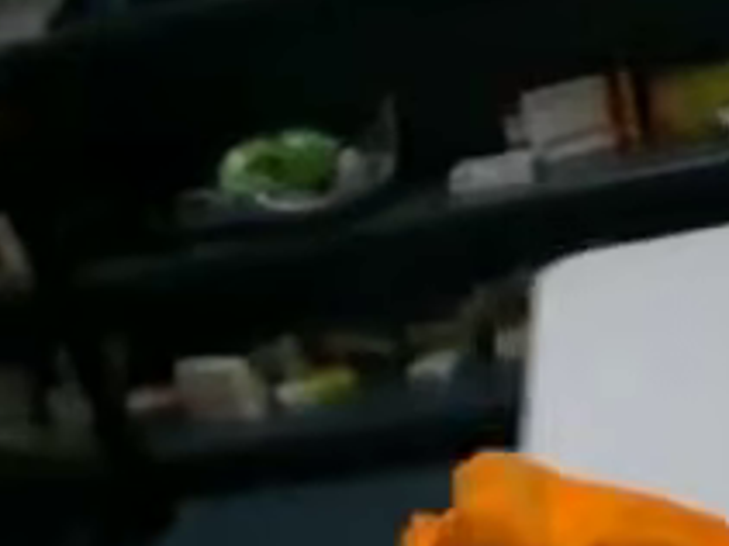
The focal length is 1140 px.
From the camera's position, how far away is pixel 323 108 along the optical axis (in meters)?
2.021

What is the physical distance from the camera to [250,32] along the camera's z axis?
1.996 meters

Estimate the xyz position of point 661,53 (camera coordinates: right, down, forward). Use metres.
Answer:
(0.492, -0.360, 1.861)

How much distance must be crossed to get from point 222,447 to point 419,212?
56.3cm

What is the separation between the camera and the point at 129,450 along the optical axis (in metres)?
1.972

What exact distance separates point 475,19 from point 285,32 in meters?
0.323

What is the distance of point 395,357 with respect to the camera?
205.5 cm

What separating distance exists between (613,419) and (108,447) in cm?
161.2

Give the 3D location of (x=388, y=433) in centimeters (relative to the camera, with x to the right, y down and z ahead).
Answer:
(4.8, 29.8, 209.4)

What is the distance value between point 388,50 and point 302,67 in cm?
15.3

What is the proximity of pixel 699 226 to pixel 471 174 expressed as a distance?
440 mm

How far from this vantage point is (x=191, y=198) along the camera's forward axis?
1919 mm

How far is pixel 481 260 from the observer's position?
2035 mm

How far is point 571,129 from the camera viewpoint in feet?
6.000

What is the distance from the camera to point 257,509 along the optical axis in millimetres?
2007

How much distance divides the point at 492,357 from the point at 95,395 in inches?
26.34

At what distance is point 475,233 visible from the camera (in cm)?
200.6

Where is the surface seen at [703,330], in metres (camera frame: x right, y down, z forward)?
(0.156, 0.026, 0.509)
